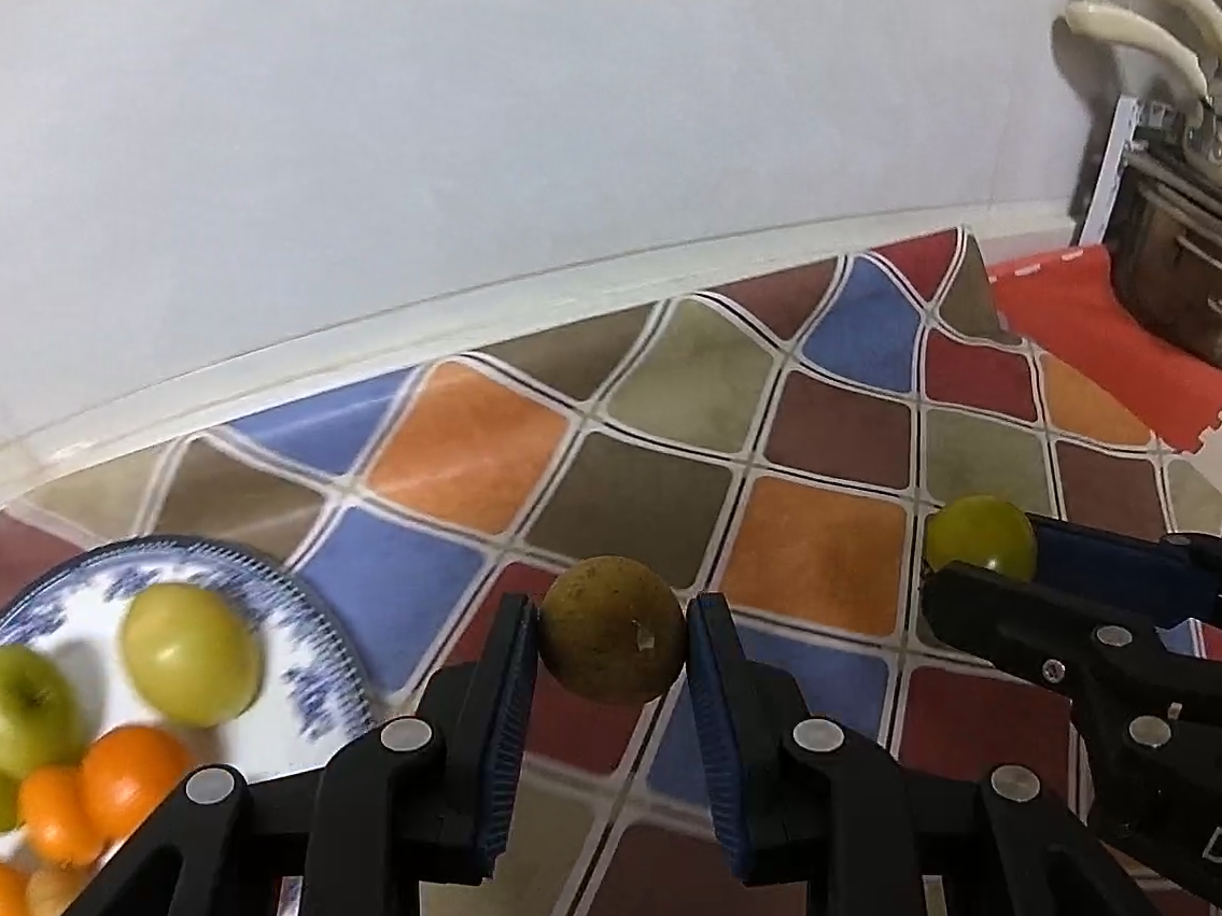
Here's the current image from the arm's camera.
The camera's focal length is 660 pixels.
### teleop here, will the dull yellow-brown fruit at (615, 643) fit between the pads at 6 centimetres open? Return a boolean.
True

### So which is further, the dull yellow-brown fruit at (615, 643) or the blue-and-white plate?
The blue-and-white plate is the more distant one.

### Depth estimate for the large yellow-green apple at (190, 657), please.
Its depth is about 17 centimetres.

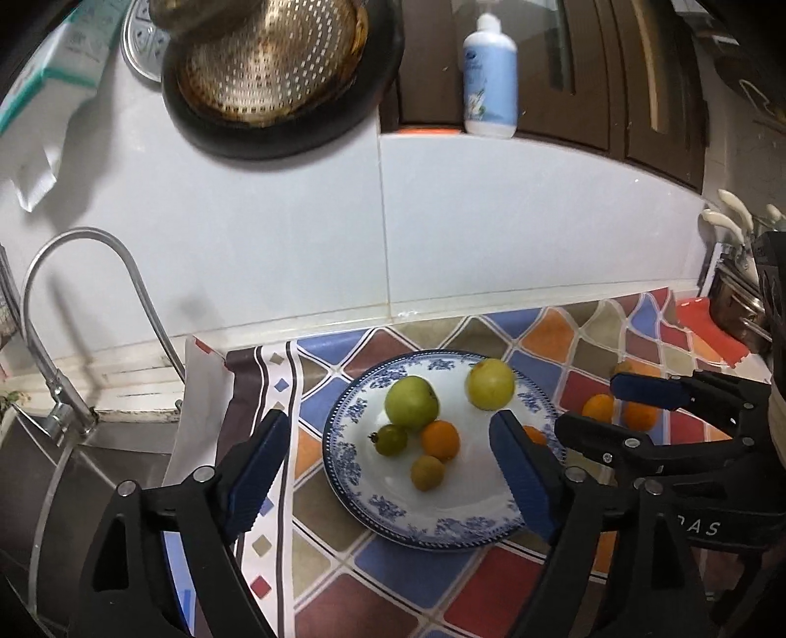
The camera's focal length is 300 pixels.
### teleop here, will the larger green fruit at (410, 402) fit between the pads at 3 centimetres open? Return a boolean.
False

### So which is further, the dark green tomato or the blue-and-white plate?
The dark green tomato is the more distant one.

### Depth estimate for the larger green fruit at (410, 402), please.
Its depth is about 25 centimetres.

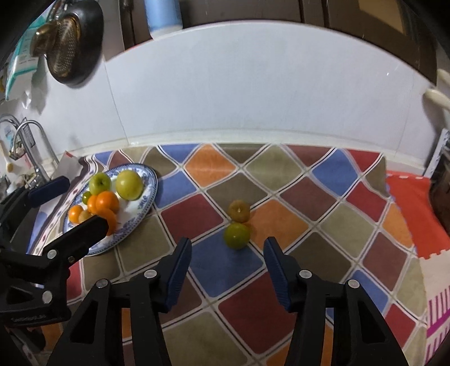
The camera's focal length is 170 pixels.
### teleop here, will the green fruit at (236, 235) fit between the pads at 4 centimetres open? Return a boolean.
True

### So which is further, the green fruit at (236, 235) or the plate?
The plate is the more distant one.

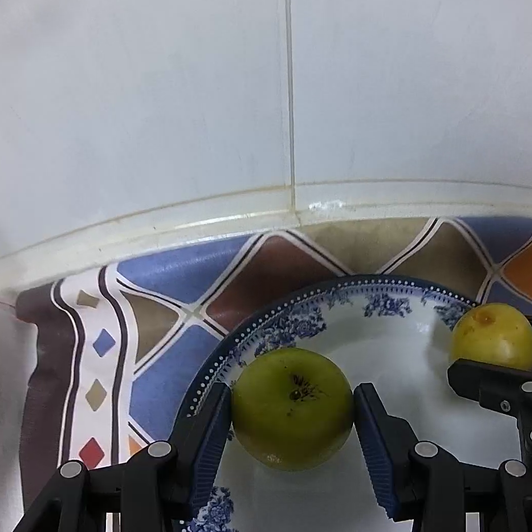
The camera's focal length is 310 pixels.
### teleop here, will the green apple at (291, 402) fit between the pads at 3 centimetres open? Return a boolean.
False

